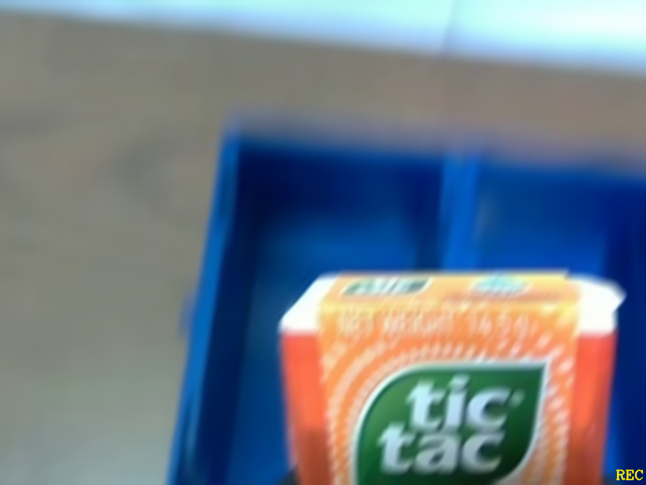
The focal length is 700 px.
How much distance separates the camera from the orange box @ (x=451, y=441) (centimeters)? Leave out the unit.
7.3
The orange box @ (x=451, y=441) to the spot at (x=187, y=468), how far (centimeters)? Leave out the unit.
18.6
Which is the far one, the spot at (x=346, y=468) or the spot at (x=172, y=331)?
spot at (x=172, y=331)
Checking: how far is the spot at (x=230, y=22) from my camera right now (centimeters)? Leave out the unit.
40.2
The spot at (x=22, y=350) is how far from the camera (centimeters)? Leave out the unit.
33.6
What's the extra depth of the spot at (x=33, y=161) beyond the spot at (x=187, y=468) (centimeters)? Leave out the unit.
13.4
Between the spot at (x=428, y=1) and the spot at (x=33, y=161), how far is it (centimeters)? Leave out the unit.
21.5
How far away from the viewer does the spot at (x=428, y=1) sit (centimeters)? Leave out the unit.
35.9
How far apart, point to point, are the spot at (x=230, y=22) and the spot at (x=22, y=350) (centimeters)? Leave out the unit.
20.2
